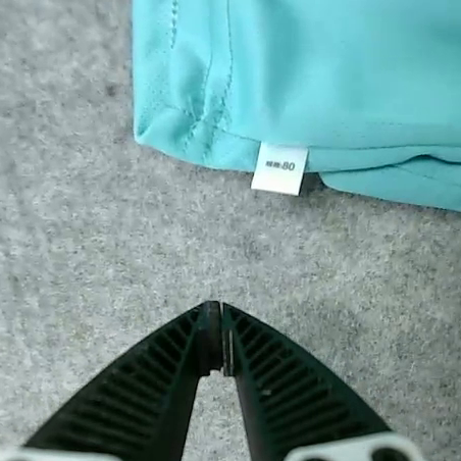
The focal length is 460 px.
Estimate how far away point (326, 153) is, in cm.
14.0
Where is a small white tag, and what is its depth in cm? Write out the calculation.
Location: (280, 169)
Edges: (256, 165), (303, 172)
Apparent size = sqrt((303 - 256)**2 + (172 - 165)**2) = 48 px
True size ~ 1.4 cm
Distance from the camera = focal length * true size / apparent size = 460 * 1.4 / 48 = 13.4 cm
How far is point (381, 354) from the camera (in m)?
0.183
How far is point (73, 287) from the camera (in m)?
0.177
